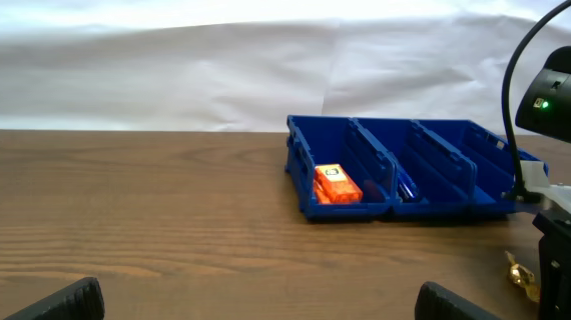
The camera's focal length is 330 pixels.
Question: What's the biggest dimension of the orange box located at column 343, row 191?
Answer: 6.2 cm end to end.

